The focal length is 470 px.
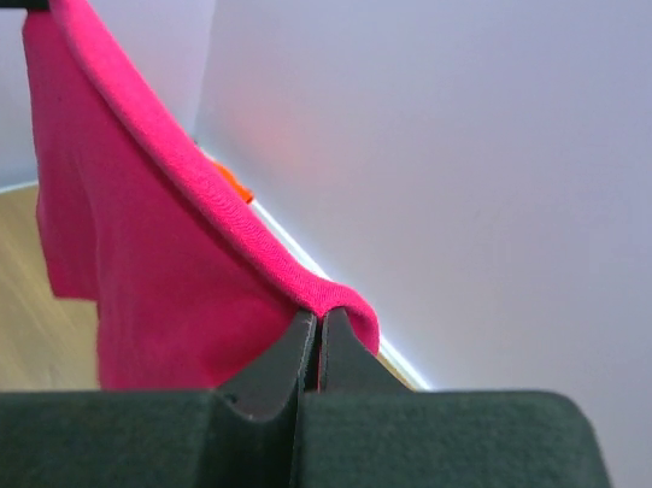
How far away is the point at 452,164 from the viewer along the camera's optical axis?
0.69m

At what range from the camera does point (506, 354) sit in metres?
0.72

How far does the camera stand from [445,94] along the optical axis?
0.66m

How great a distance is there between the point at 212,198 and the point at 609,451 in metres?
0.73

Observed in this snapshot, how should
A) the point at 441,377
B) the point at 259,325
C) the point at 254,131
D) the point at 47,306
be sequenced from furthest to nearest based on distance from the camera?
the point at 254,131, the point at 441,377, the point at 47,306, the point at 259,325

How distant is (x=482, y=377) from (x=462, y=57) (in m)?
0.49

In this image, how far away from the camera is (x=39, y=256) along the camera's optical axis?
0.78 metres

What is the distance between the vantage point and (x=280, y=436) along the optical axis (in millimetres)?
51

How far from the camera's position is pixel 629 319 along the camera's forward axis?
57.5cm

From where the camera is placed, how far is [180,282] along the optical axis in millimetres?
169

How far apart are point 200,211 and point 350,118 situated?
26.43 inches

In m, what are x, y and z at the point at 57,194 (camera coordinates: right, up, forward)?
(-0.128, 0.023, 0.227)

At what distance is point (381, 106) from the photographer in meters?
0.74

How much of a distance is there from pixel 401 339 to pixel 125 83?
2.475 ft

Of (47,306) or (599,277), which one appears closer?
(599,277)

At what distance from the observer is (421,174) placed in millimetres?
726

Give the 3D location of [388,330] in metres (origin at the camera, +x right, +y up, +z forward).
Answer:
(0.118, -0.162, 0.882)

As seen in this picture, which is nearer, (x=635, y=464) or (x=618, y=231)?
(x=618, y=231)

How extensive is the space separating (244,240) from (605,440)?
710 millimetres

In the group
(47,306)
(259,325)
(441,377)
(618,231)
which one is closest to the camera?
(259,325)

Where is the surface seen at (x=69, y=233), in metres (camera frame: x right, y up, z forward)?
(-0.123, 0.005, 0.229)

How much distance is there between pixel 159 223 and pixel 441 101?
577 mm

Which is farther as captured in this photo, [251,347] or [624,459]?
[624,459]
